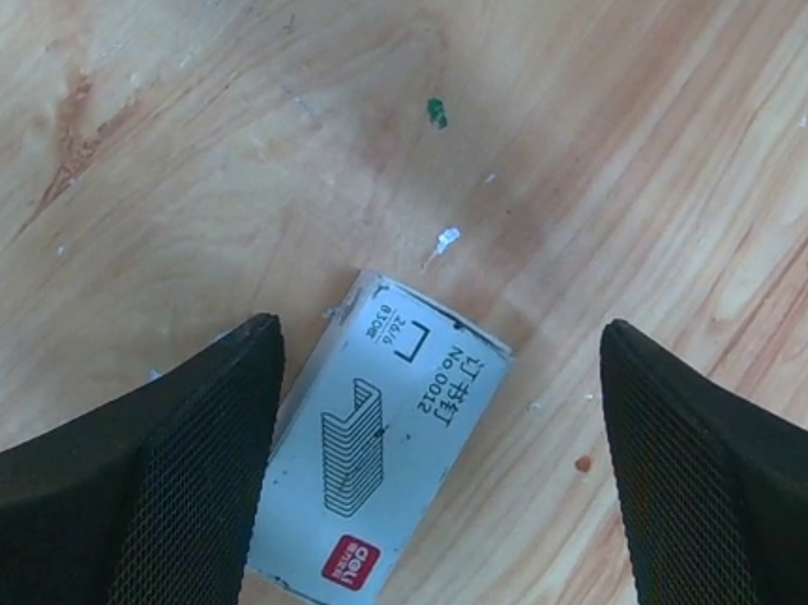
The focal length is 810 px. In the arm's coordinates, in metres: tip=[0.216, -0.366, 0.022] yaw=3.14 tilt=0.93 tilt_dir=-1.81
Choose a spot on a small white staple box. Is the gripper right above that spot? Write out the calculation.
Small white staple box: at (402, 373)
Where the gripper would land: (437, 333)
Gap right in the picture: about -0.008 m
Gap up in the picture: about -0.007 m
Picture right, in the arm's axes = (cos(yaw), sin(yaw)) = (cos(3.14), sin(3.14)) = (-1.000, 0.002)
Picture up, in the arm's axes = (-sin(yaw), cos(yaw)) = (-0.002, -1.000)
Move = gap right * picture right + gap up * picture up = -0.008 * (-1.000, 0.002) + (-0.007) * (-0.002, -1.000) = (0.008, 0.007) m
New position = tip + move = (0.216, -0.366) + (0.008, 0.007) = (0.224, -0.359) m
Distance to move = sqrt(0.008^2 + 0.007^2) = 0.011 m
Lined up (within 0.02 m)? 0.011 < 0.02, so yes
